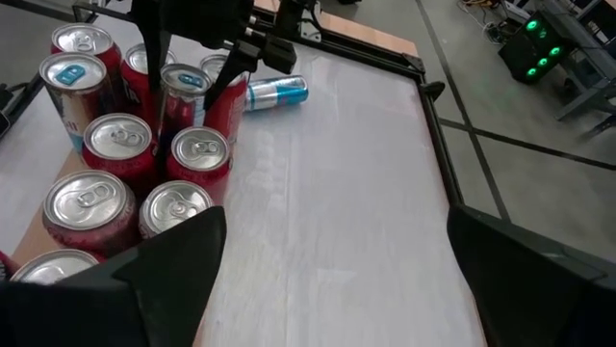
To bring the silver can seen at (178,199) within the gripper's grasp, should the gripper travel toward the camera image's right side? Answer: No.
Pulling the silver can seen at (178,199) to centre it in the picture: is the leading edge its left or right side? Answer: Right.
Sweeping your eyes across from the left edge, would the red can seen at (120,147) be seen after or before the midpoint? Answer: Before.
